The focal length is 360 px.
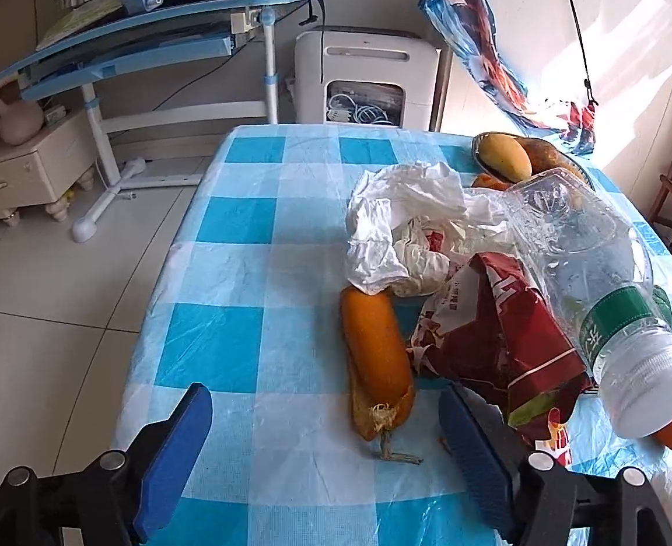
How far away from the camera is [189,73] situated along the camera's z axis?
0.96 m

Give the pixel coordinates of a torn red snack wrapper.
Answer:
(494, 341)

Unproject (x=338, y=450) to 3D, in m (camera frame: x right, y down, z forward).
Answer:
(0.002, 0.080, 0.149)

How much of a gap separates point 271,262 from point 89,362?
2.149 ft

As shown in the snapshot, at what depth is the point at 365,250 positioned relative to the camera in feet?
0.59

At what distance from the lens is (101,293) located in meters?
0.76

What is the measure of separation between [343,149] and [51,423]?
74.2 centimetres

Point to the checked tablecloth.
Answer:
[232,335]

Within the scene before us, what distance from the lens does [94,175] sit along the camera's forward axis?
3.521 feet

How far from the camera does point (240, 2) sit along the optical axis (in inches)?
17.51

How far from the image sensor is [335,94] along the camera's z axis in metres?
0.86

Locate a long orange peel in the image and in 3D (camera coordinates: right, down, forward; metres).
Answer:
(374, 359), at (0.018, 0.040, 0.163)

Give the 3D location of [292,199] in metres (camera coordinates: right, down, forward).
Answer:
(-0.034, -0.058, 0.280)

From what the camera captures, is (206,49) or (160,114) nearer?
(206,49)

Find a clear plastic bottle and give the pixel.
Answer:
(593, 289)

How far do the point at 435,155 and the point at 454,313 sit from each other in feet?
0.77

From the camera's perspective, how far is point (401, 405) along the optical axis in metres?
0.15

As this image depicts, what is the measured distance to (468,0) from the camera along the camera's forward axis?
60.1cm

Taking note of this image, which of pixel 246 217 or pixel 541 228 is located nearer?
pixel 541 228

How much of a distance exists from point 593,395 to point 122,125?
4.033ft

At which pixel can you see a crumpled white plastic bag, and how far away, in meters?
(401, 230), 0.208 meters
